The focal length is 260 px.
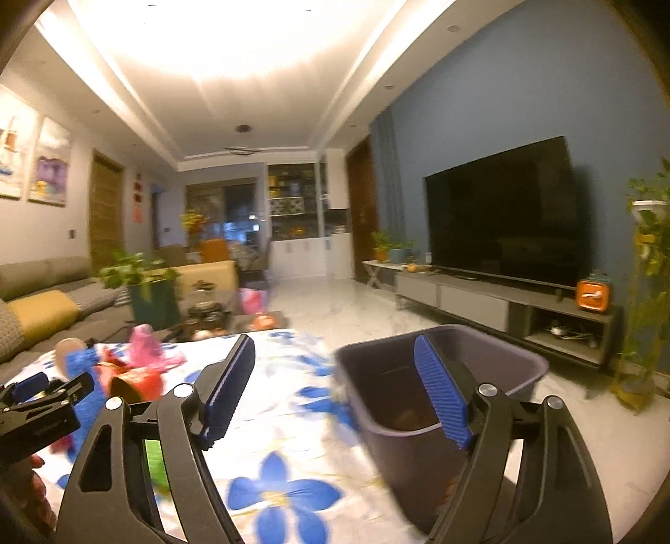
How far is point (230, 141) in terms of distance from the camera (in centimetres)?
385.1

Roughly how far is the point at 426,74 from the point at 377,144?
1.363m

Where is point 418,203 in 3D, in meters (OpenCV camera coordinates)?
(0.884, -0.743, 2.564)

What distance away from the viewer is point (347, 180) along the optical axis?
4.577m

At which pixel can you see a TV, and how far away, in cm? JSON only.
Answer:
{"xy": [503, 218], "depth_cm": 139.8}

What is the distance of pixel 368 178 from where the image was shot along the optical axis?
12.316 feet

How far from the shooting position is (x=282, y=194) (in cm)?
492.7

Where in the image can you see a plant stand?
[645,272]

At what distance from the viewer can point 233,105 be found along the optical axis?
271.1 centimetres

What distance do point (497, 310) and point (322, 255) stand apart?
412.9 cm

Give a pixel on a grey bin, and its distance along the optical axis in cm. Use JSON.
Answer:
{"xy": [391, 397], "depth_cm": 39.0}

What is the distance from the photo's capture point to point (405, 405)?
0.394 metres

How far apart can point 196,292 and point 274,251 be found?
3.995 metres

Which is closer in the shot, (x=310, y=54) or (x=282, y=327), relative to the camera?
(x=282, y=327)

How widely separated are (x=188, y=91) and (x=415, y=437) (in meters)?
3.473

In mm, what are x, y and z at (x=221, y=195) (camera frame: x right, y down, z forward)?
(-2280, -1576, 4686)

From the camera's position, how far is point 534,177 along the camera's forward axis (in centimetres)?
108.3

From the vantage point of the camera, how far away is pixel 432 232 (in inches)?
85.41

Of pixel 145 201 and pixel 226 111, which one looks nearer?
pixel 226 111

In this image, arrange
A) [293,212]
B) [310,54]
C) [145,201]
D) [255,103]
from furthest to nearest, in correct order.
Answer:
[293,212] → [145,201] → [255,103] → [310,54]
